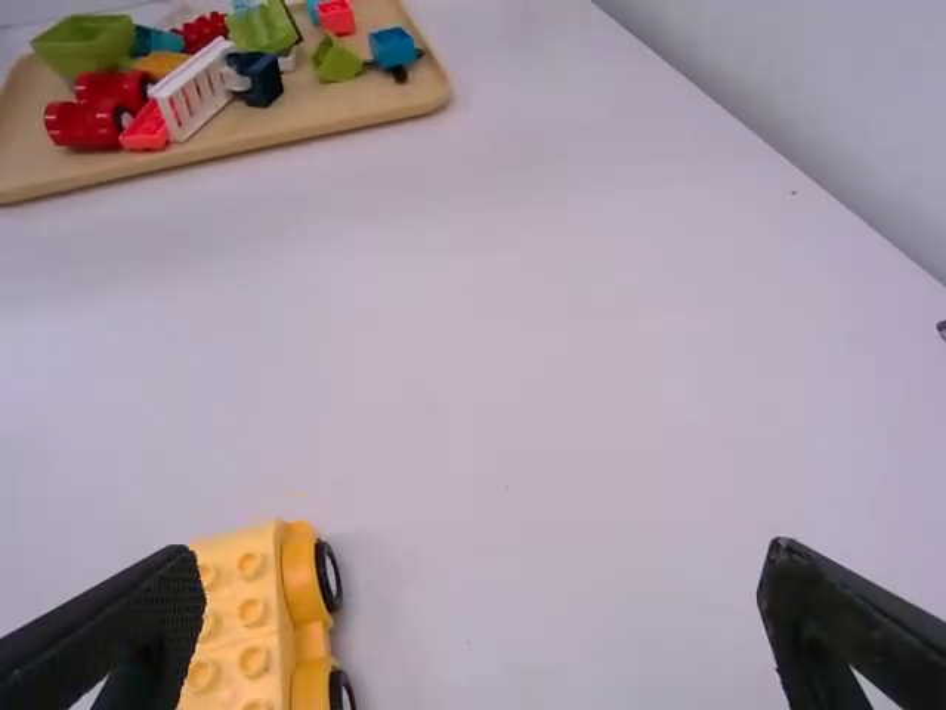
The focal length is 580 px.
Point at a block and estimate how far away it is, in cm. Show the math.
Pixel: (392, 45)
Opposite edges: (371, 53), (414, 42)
Size in the image = sqrt((414 - 371)^2 + (53 - 42)^2) = 44 px
True size: about 3.8 cm
Distance = focal length * true size / size in the image = 580 * 3.8 / 44 = 50.1 cm
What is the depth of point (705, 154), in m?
0.417
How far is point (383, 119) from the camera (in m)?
0.461
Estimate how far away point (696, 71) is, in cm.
51.5
